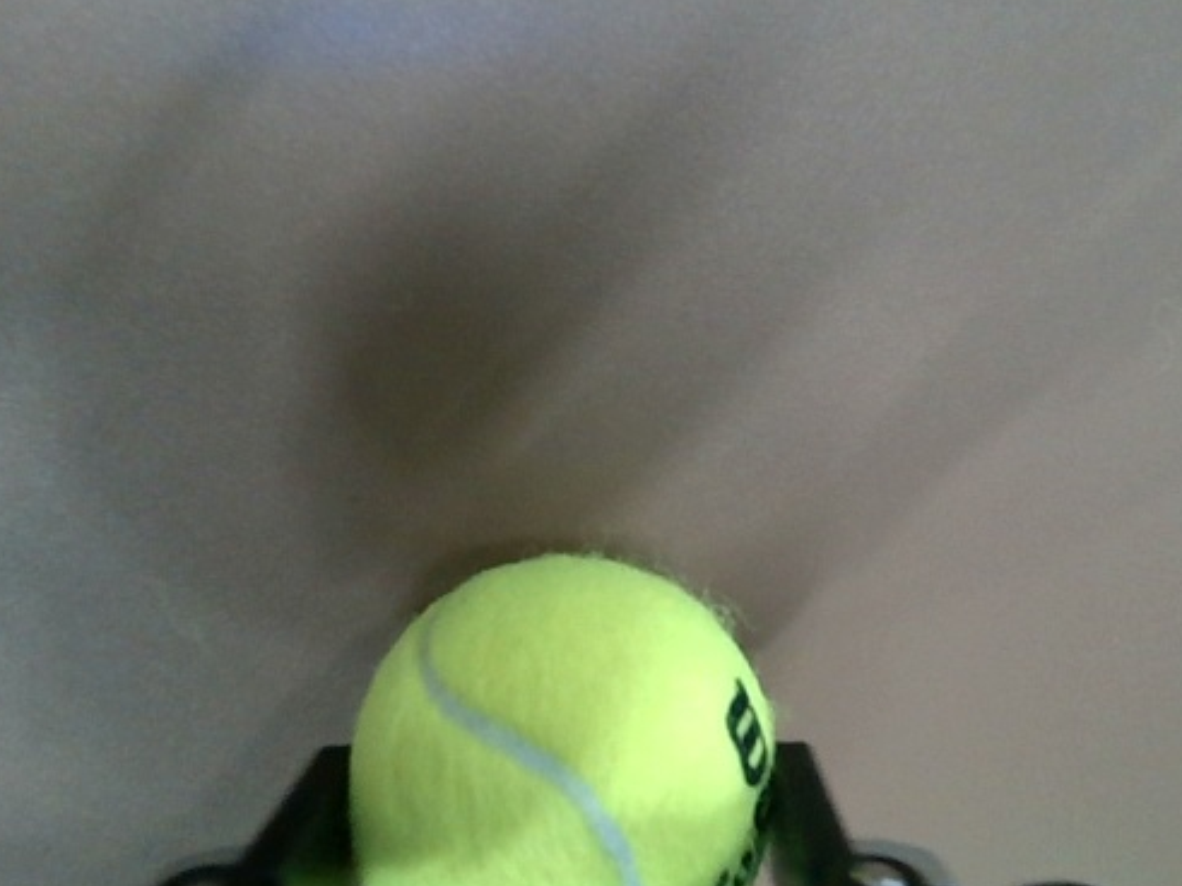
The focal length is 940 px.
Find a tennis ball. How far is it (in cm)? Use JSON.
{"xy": [559, 776], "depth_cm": 12.3}
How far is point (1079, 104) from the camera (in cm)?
15.9
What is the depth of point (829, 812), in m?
0.130
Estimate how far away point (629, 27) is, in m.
0.135
